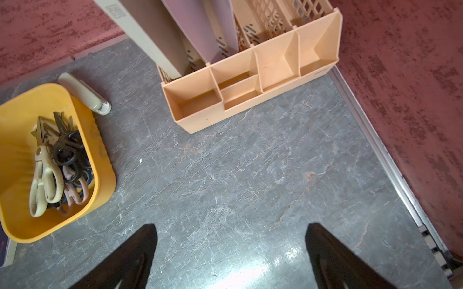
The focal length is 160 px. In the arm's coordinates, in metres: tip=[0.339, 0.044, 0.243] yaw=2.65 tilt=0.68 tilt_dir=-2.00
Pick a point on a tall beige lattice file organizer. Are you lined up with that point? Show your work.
Tall beige lattice file organizer: pixel (288, 32)
Going straight down, the gripper lands at: (235, 197)
Offset right in the picture ≈ 0.090 m
Offset up in the picture ≈ 0.257 m
Picture right, in the arm's axes = (cos(yaw), sin(yaw)) = (cos(2.65), sin(2.65)) = (-0.882, 0.472)
Picture up, in the arm's axes = (-sin(yaw), cos(yaw)) = (-0.472, -0.882)
Move = offset right × picture right + offset up × picture up = 0.090 × (-0.882, 0.472) + 0.257 × (-0.472, -0.882) = (-0.201, -0.184) m
Goal = tip + move = (0.339, 0.044) + (-0.201, -0.184) = (0.138, -0.140) m
Length of the move = √((-0.201)² + (-0.184)²) = 0.273 m
Lined up (within 0.02 m)? 0.273 ≥ 0.02, so no
